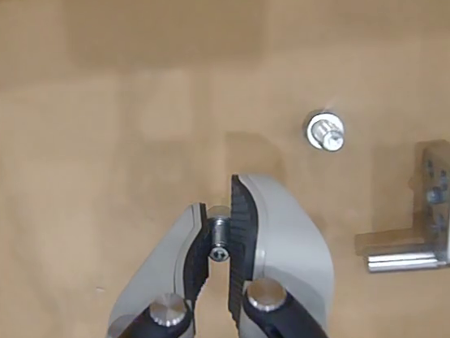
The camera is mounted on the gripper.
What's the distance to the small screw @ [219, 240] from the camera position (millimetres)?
122 mm.
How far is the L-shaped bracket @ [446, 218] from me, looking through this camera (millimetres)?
124 mm.
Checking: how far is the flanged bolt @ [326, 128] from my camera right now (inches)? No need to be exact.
5 in.
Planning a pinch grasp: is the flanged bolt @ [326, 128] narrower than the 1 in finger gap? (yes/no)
Yes.
